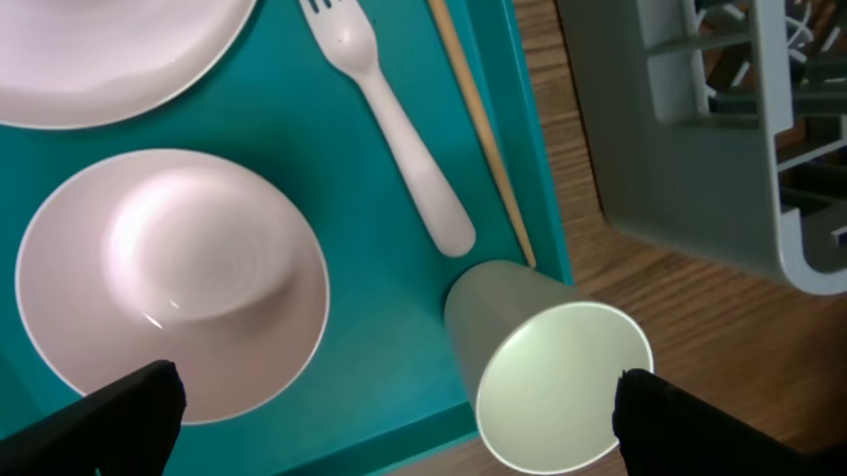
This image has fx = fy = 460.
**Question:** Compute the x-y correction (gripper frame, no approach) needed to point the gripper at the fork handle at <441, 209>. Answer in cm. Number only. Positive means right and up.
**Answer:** [+2.1, -2.3]

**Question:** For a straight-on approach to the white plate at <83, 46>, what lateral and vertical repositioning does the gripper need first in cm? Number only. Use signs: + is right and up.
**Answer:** [-13.6, +5.6]

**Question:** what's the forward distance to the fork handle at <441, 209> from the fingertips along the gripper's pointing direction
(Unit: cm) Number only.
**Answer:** 14.2

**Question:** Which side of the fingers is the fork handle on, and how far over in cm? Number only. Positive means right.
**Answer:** +2.1

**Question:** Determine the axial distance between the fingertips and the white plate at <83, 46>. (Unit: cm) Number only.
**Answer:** 13.6

